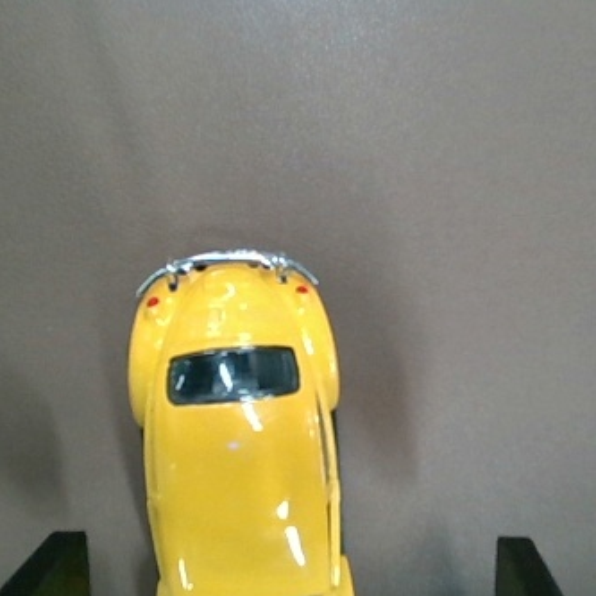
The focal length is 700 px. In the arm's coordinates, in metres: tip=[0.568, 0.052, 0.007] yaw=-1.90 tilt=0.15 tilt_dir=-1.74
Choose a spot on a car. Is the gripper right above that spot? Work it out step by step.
Car: pixel (235, 376)
Where the gripper would land: (298, 551)
Offset right in the image ≈ -0.014 m
Offset up in the image ≈ 0.046 m
Image right, in the arm's axes = (cos(yaw), sin(yaw)) = (cos(-1.90), sin(-1.90)) = (-0.323, -0.946)
Image up, in the arm's axes = (-sin(yaw), cos(yaw)) = (0.946, -0.323)
Move = offset right · image right + offset up · image up = -0.014 · (-0.323, -0.946) + 0.046 · (0.946, -0.323) = (0.048, -0.002) m
Goal = tip + move = (0.568, 0.052) + (0.048, -0.002) = (0.616, 0.050) m
Length of the move = √(0.048² + (-0.002)²) = 0.048 m
Lined up (within 0.02 m)? 0.048 ≥ 0.02, so no
